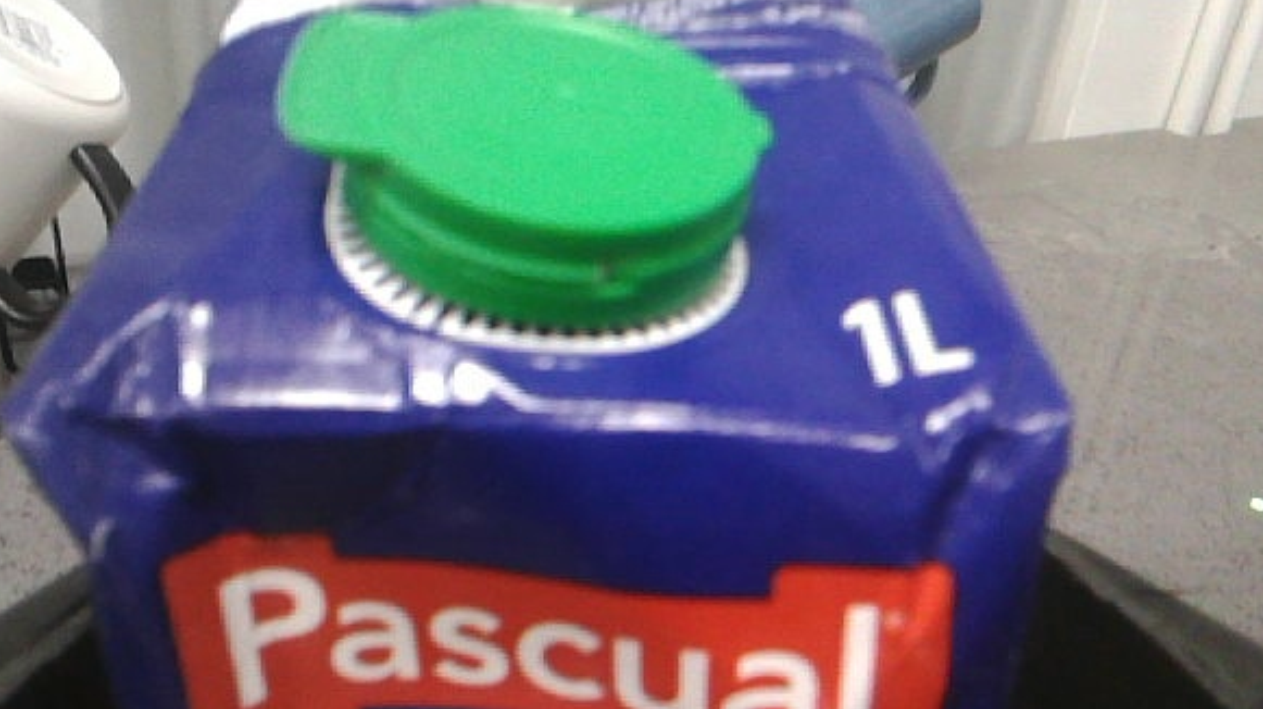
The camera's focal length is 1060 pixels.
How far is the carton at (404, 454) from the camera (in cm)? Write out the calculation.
Actual span ≈ 5.9 cm
Edges: (18, 454), (1066, 454)
Apparent span = 1066 − 18 = 1048 px
Depth = focal length × actual span ÷ apparent span = 1060 × 5.9 ÷ 1048 = 6.0 cm
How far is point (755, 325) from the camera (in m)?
0.06
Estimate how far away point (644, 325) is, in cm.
6.3
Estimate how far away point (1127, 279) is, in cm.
60.9
